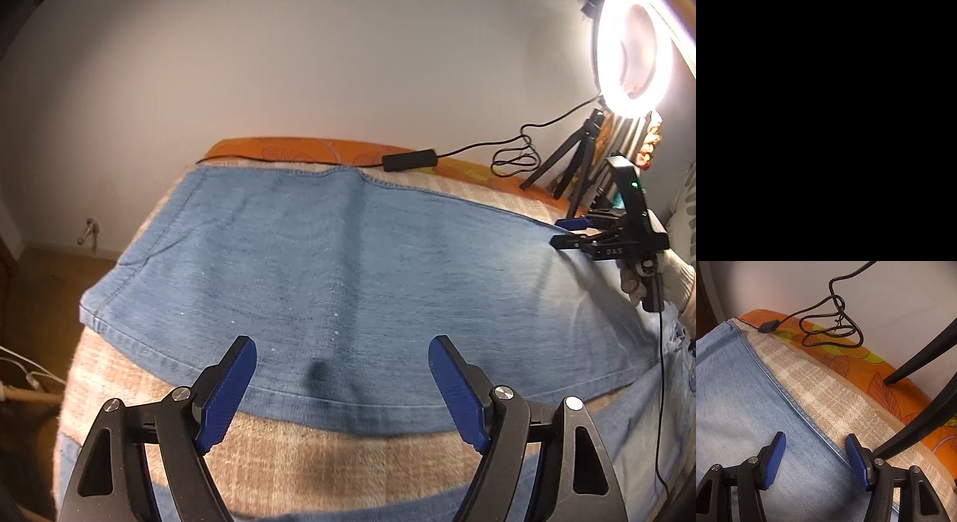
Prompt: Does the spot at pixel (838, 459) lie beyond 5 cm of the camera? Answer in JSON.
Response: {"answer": true}

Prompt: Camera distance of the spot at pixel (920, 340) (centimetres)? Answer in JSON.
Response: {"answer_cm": 13.7}

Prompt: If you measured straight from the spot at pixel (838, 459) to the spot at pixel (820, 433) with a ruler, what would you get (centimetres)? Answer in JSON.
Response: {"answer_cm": 2.8}

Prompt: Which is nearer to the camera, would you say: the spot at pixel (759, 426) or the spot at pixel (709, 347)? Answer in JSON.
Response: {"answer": "spot at pixel (759, 426)"}

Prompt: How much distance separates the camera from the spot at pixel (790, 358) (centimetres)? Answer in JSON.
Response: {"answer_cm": 16.3}

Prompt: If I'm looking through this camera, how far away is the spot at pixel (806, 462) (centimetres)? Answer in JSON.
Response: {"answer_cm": 9.9}

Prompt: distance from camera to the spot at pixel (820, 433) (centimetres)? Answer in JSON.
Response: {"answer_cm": 11.5}

